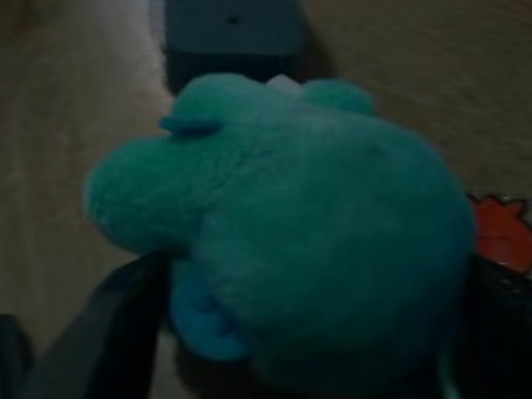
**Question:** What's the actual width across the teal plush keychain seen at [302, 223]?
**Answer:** About 0.076 metres

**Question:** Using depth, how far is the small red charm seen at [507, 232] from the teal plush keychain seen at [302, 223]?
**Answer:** About 0.075 metres

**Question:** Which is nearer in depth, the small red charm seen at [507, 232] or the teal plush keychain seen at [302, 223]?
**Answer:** The teal plush keychain

